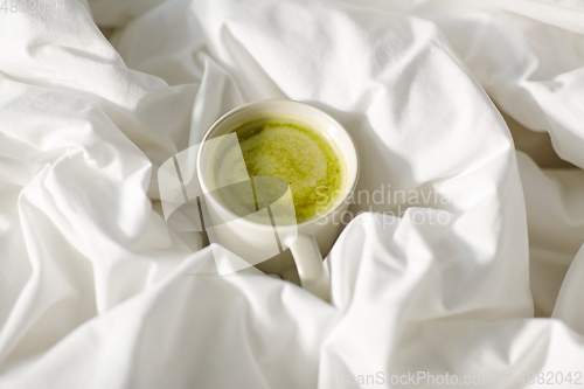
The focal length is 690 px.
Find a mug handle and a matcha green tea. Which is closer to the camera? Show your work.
Mug handle: pixel (311, 266), depth: about 33.9 cm
Matcha green tea: pixel (293, 162), depth: about 39.2 cm
Compare the depths: 33.9 < 39.2
Closer: mug handle
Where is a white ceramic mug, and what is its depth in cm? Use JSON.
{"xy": [278, 234], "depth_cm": 34.7}
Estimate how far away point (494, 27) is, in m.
0.411
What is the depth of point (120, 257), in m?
0.335
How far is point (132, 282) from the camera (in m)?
0.344
